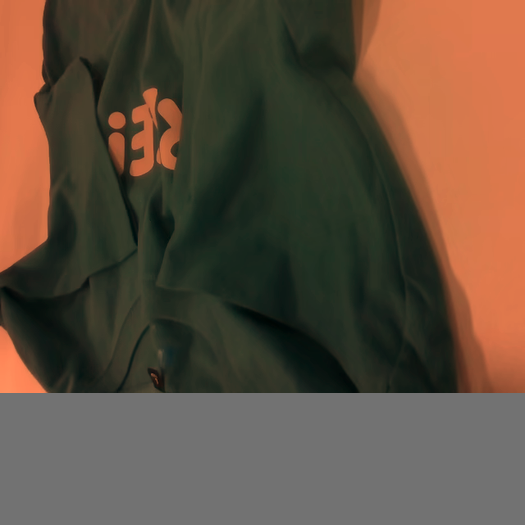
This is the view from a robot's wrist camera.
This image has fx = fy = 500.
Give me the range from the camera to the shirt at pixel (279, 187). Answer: about 0.257 m
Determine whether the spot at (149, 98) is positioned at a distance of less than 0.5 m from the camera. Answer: yes
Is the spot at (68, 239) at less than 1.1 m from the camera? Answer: yes
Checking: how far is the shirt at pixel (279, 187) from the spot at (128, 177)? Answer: about 0.179 m
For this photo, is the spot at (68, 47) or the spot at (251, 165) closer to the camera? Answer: the spot at (251, 165)
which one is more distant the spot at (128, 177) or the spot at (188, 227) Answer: the spot at (128, 177)
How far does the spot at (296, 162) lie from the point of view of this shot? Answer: about 0.248 m
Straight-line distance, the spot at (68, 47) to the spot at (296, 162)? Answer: about 0.344 m
